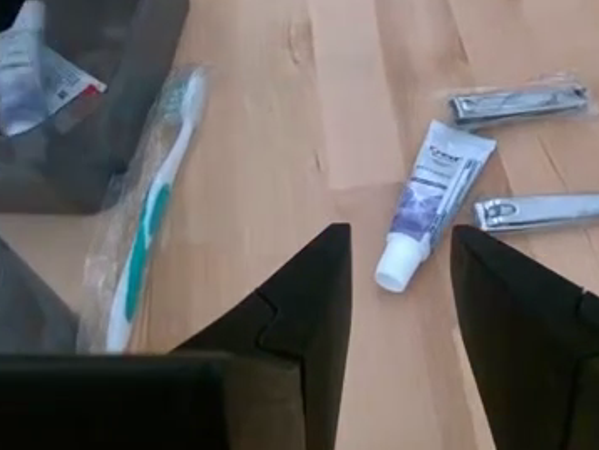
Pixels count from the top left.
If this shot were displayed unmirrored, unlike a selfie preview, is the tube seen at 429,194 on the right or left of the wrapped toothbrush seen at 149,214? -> Right
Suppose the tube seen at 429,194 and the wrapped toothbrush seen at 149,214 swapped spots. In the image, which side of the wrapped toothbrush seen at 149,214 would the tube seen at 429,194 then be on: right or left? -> Left
